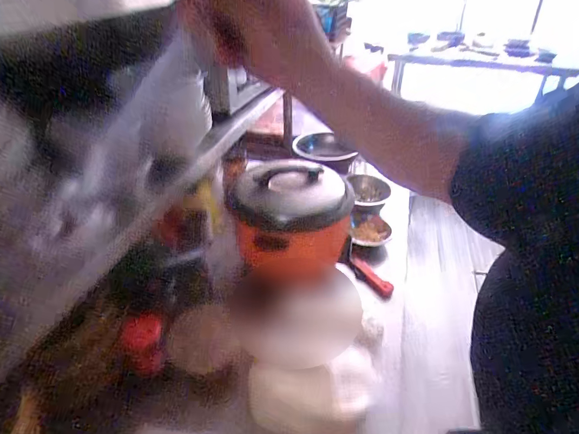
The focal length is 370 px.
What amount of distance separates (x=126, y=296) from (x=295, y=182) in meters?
0.424

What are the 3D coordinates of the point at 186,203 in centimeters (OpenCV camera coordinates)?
(-28.3, -3.8, 102.3)

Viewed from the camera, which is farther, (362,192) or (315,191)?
(362,192)

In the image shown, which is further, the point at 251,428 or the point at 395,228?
the point at 395,228

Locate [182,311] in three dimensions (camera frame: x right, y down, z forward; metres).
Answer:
(-0.217, 0.192, 0.748)

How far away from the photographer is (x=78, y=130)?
2.179ft

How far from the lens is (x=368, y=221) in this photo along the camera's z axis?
1.076 m

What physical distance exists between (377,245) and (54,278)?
2.471 feet

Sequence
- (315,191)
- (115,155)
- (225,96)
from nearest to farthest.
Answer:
(115,155) → (315,191) → (225,96)

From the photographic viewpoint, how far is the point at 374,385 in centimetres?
65.9

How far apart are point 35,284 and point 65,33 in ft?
1.343

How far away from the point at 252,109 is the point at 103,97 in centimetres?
51.5

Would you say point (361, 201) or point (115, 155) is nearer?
point (115, 155)

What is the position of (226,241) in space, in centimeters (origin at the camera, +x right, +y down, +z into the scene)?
(-18.4, 7.2, 108.0)

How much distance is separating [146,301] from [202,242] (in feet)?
1.080

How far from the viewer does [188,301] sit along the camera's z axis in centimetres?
76.2

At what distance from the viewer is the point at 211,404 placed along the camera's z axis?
0.661 meters

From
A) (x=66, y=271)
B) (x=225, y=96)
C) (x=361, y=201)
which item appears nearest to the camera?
(x=66, y=271)

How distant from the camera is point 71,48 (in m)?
0.590

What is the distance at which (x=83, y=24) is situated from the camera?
0.573 metres

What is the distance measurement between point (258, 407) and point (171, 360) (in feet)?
0.587

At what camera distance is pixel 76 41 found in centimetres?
58.3

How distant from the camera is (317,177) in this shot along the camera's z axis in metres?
0.875
